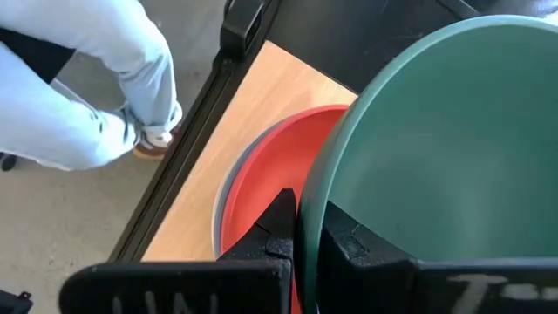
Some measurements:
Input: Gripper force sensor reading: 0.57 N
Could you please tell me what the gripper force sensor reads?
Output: The gripper force sensor reads 0.57 N.
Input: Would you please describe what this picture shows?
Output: A black gripper is at a green, round, bowl-like object, with red and grey rounded items on a light wooden surface below and a person in light blue jeans standing nearby.
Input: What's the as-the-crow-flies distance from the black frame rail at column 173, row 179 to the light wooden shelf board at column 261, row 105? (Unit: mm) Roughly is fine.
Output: 113
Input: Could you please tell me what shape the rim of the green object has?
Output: Round and curved
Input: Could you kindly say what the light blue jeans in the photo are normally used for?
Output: They are normally worn as clothing to cover the legs.
